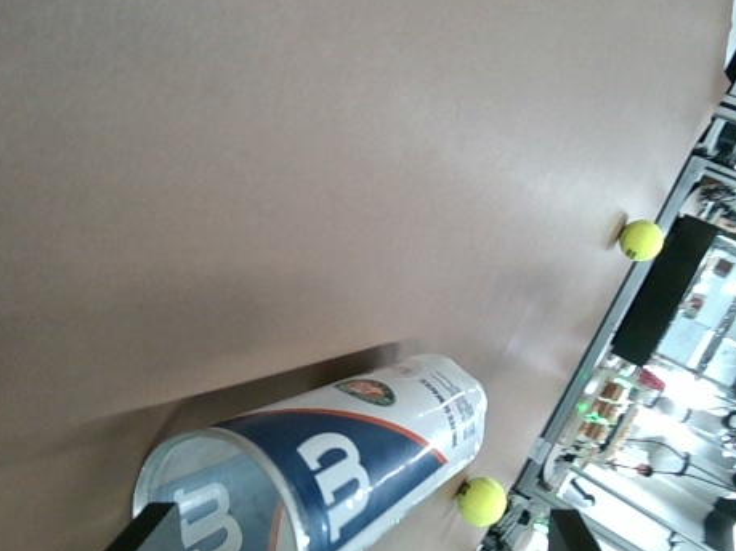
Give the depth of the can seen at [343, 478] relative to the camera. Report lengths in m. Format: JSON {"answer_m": 0.224}
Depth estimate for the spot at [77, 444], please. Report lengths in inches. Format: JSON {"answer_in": 7.5}
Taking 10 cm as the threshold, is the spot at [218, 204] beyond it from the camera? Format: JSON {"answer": true}
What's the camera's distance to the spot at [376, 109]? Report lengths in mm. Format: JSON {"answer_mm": 245}
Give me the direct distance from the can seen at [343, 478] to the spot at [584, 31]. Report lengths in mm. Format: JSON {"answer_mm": 333}
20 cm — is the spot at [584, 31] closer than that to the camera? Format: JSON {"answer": false}
